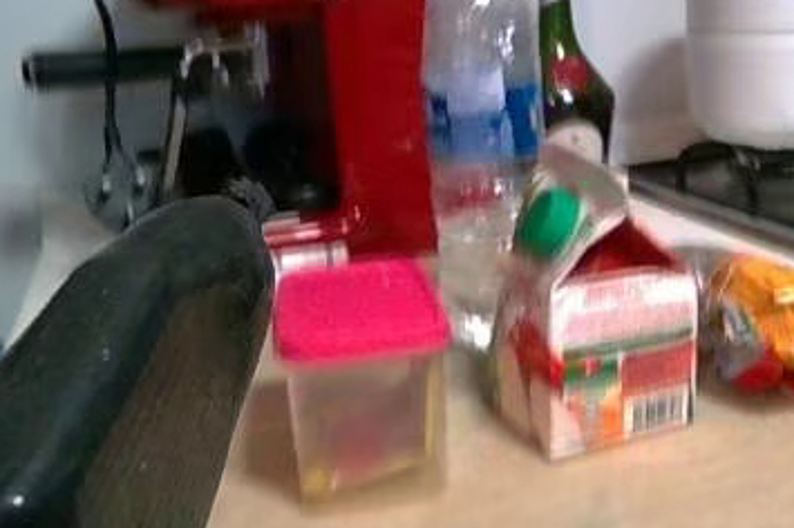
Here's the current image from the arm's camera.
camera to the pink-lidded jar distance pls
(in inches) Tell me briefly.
Depth: 12.9 in.
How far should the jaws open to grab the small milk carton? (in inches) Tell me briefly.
About 3.2 in across.
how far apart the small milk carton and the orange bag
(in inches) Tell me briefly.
Straight line: 3.6 in.
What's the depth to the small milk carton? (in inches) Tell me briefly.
Close to 14.0 in.
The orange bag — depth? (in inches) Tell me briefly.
Approximately 15.4 in.
